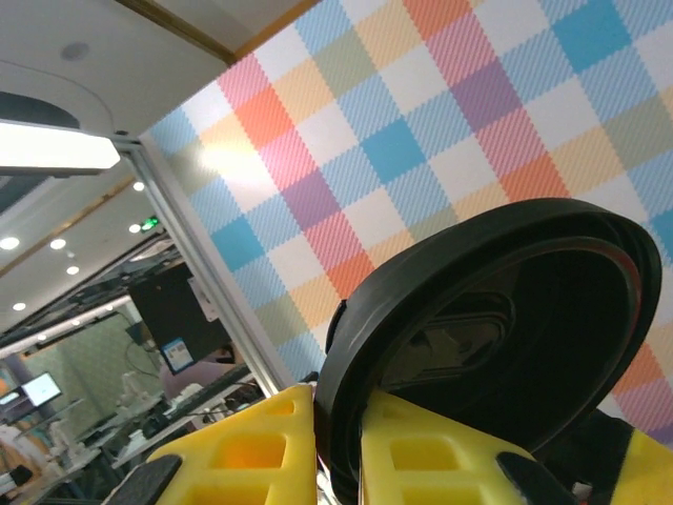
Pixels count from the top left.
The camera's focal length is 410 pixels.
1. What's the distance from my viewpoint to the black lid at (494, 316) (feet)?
0.4 feet
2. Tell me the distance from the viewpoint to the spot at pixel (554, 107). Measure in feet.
2.2 feet
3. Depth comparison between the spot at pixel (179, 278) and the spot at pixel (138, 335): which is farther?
The spot at pixel (138, 335)
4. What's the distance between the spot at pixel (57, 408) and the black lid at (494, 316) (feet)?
13.5 feet
